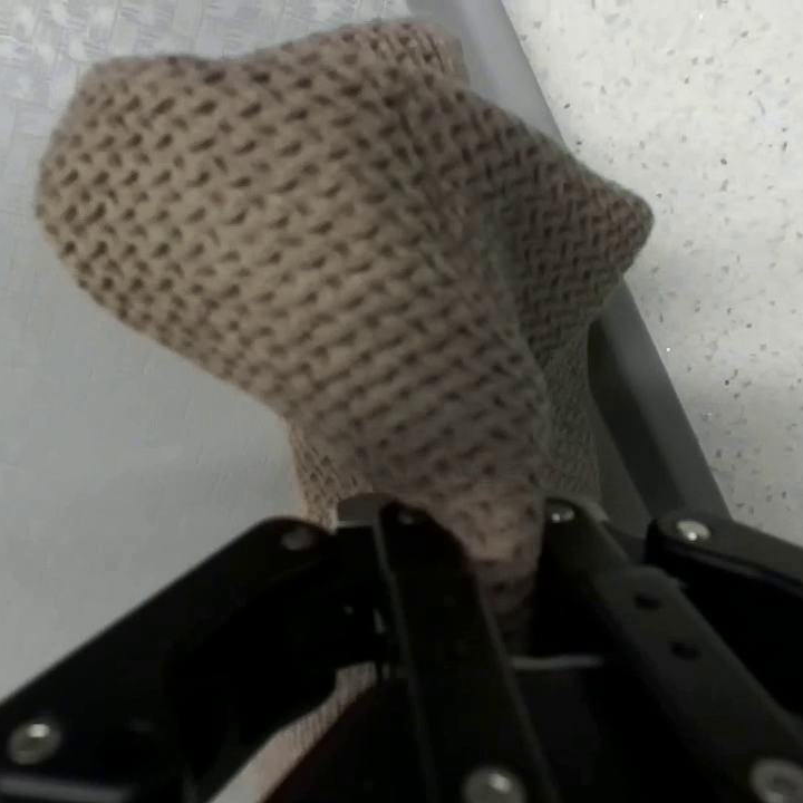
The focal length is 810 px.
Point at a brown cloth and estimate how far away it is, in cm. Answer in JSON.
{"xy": [306, 210], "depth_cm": 11.3}
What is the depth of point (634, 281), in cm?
26.3
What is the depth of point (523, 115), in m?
0.236
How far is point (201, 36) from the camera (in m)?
0.247
